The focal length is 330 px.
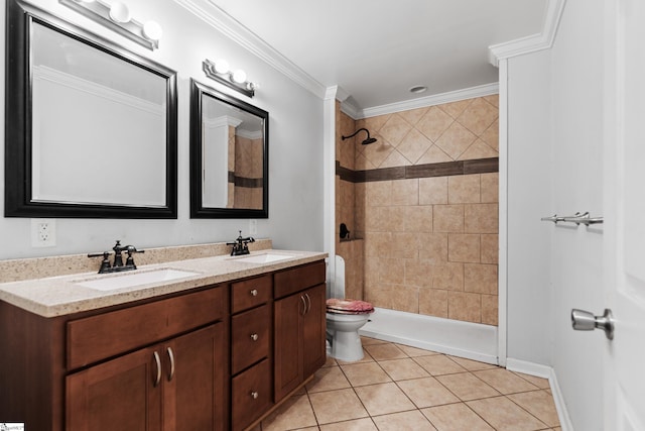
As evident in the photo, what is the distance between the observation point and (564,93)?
1.85 meters

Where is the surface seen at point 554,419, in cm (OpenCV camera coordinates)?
(131, 115, 185)

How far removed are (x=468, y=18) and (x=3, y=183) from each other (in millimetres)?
2589

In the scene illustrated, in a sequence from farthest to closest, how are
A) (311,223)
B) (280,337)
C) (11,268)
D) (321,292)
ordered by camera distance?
(311,223)
(321,292)
(280,337)
(11,268)

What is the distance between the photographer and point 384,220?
3793mm

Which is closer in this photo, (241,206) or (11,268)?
(11,268)

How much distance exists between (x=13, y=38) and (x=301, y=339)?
6.31ft

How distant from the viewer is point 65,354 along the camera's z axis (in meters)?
0.93

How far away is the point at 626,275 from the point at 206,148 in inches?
77.5

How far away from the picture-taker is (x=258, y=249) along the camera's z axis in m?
2.38

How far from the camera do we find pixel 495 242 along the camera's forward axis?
319 cm

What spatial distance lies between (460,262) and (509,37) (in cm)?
203

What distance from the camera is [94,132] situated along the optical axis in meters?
1.49

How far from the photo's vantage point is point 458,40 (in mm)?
2387

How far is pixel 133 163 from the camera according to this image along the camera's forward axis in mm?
1645

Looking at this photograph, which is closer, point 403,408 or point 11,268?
point 11,268

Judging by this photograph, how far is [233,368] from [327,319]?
4.05 ft

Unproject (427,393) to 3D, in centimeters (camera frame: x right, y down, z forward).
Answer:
(69, 115, 213)

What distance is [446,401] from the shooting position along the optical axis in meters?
2.03

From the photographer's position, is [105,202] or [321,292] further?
[321,292]

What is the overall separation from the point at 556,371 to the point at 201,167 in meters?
2.57

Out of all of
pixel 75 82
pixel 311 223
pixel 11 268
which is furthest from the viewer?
pixel 311 223

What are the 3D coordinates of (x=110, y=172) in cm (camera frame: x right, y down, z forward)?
(-101, -21, 155)
